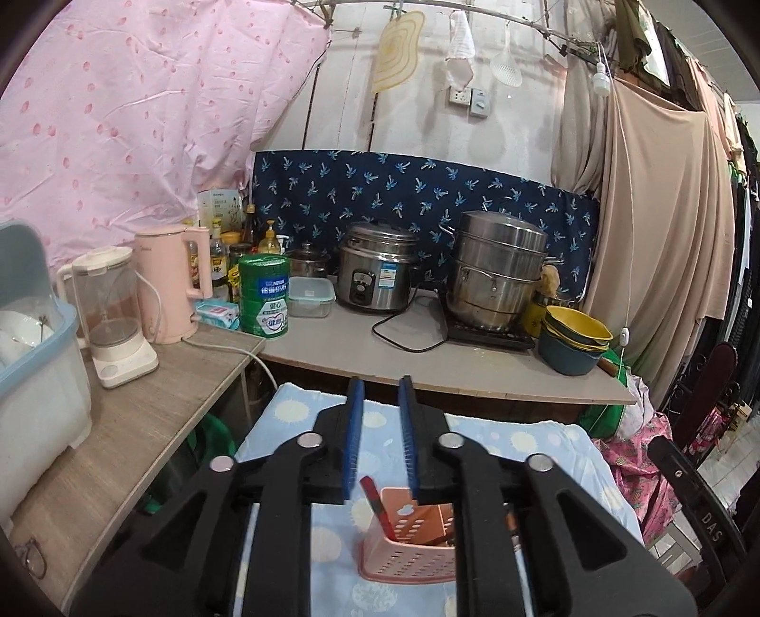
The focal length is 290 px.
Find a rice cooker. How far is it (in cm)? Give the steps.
Pixel: (375, 271)
Edge pixels: (369, 312), (383, 225)
Size in pixels = √((383 - 369)² + (312 - 225)²) = 88 px
Actual size ≈ 26.3 cm
Distance from the camera = focal length · actual size / size in pixels = 290 · 26.3 / 88 = 86.7 cm
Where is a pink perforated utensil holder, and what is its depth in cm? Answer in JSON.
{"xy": [409, 553], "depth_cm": 18.1}
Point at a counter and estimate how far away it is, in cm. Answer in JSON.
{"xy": [430, 357], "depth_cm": 71.0}
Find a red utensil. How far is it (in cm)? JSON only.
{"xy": [378, 508], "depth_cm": 16.1}
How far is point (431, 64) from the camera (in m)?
0.902
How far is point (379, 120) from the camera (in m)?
1.018
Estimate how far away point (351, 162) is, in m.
0.992
